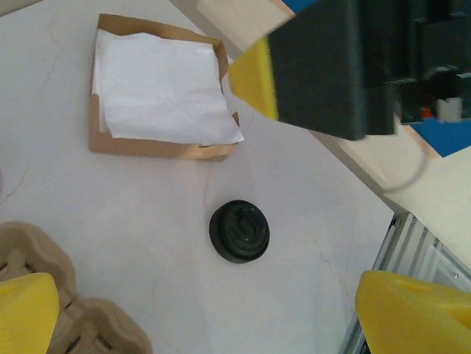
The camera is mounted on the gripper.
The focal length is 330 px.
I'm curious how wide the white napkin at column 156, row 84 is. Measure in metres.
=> 0.203
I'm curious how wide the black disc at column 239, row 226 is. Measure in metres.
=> 0.085
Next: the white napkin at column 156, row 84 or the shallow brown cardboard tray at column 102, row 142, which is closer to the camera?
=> shallow brown cardboard tray
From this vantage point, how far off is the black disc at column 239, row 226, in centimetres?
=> 46.3
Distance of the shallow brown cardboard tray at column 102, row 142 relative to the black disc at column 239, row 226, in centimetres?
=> 21.7
